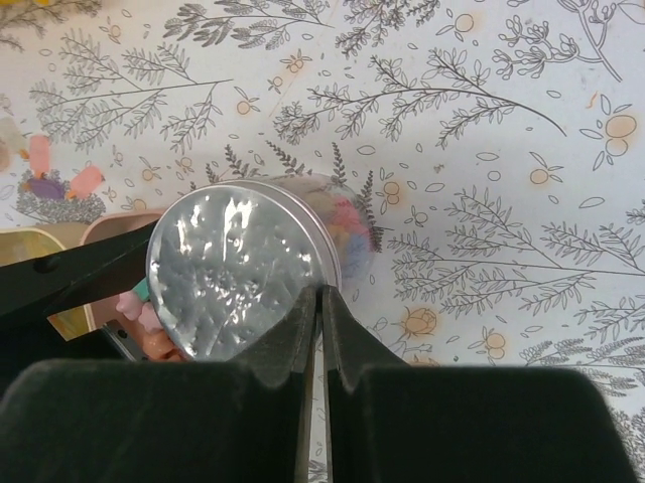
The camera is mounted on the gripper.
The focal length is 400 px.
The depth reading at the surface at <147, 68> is 26.2 centimeters.
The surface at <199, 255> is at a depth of 16.2 centimeters.
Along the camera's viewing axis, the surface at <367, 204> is 23.8 centimeters out.
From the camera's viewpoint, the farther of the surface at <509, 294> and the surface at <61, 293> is the surface at <509, 294>.
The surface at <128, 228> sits 26.4 centimeters from the camera.
